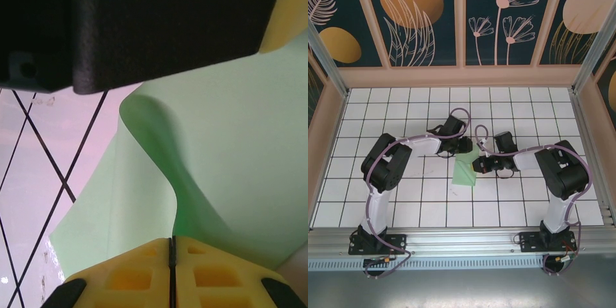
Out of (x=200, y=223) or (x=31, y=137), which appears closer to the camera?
(x=200, y=223)

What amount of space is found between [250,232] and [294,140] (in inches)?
1.28

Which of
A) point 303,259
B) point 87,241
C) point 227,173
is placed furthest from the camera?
point 87,241

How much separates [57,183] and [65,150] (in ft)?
0.078

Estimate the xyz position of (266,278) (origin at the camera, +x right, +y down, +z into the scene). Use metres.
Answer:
(0.027, 0.030, 0.061)

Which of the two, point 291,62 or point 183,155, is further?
point 183,155

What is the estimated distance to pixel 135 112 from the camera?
12.9 centimetres

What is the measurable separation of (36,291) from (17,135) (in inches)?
5.49

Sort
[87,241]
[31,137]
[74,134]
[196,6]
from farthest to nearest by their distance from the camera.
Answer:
1. [31,137]
2. [74,134]
3. [87,241]
4. [196,6]

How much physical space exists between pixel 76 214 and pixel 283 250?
0.120 m

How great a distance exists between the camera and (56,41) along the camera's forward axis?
51 millimetres

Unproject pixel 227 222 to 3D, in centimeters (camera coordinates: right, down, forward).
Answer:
(2.6, 2.4, 9.1)

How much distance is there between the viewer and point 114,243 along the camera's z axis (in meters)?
0.131

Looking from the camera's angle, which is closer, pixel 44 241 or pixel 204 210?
pixel 204 210

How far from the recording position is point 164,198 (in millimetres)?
112

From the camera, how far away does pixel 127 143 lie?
13.5 cm

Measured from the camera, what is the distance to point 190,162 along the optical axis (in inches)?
4.14

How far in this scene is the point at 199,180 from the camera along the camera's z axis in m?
0.101

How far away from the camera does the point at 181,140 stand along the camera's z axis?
110mm

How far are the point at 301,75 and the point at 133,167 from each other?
0.266 feet

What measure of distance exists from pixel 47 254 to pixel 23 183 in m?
0.073

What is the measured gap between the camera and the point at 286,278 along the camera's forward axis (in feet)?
0.247

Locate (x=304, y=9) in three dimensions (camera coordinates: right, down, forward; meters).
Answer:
(0.028, -0.027, 0.047)
